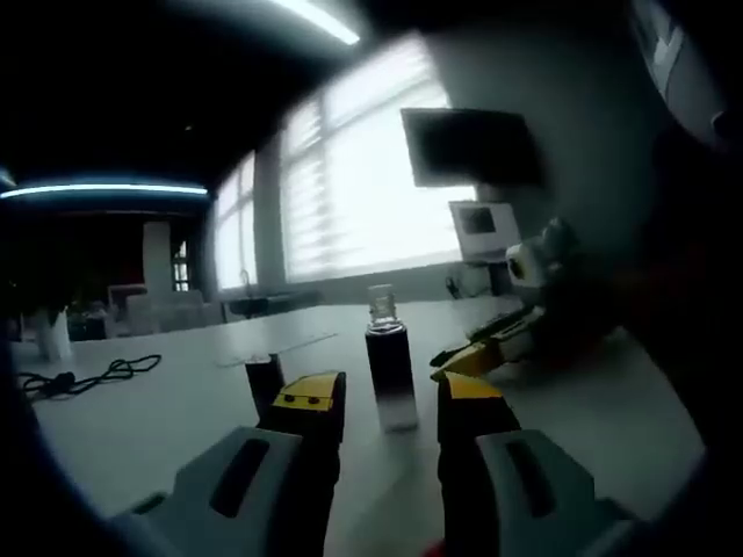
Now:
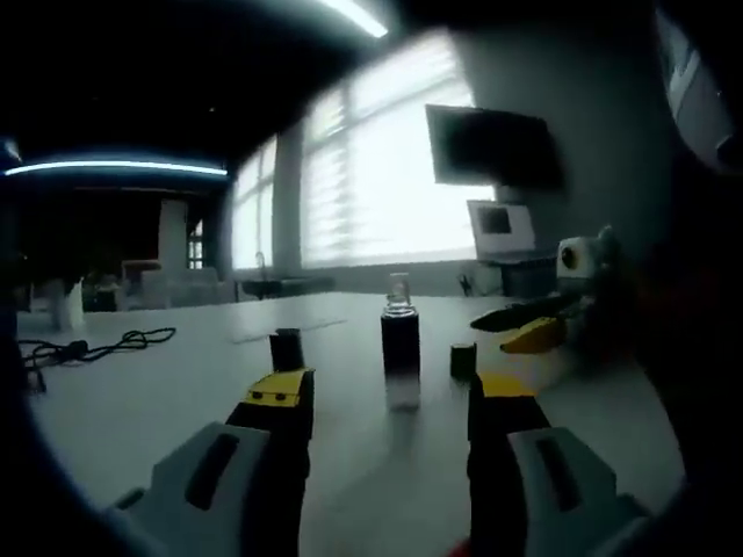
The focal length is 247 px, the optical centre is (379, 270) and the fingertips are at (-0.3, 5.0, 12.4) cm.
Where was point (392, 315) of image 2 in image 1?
[377, 332]
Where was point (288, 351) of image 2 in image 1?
[268, 377]
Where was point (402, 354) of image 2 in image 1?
[391, 373]
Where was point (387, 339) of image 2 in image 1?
[373, 358]
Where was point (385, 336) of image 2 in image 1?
[371, 355]
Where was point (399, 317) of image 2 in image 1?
[385, 334]
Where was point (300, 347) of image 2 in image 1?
[280, 371]
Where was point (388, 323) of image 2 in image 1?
[373, 340]
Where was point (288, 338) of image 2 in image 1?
[265, 366]
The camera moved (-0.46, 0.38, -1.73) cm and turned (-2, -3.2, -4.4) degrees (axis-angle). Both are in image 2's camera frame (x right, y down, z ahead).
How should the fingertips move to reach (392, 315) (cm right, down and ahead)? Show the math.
Match in image 1: (377, 332)
Lens distortion: small
Without the rotation = (377, 332) rotated by (2, 3.2, 4.4) degrees = (386, 323)
Disparity in y = 323 - 315 = 8 px, too small to triangulate
Depth by eye ~ 19.1 cm
Right of the camera = (x - centre x) * depth / focal length = (392 - 379) * 19.1 / 247 = 1.0 cm
Down from the camera = (y - centre y) * depth / focal length = (315 - 270) * 19.1 / 247 = 3.5 cm
Offset = (right, down, depth) - fingertips = (1.0, 3.5, 19.1) - (-0.3, 5.0, 12.4) = (1.3, -1.5, 6.7) cm
Between the fingers? no
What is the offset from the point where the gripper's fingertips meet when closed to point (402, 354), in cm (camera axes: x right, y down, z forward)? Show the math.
Match in image 1: (391, 373)
Lens distortion: too large to triangulate
Depth by eye ~ 19.0 cm
Right of the camera ~ 1.9 cm
Down from the camera ~ 6.8 cm
Offset = (right, down, depth) - fingertips = (1.9, 6.8, 19.0) - (-0.3, 5.0, 12.4) = (2.2, 1.8, 6.6) cm
Between the fingers? no
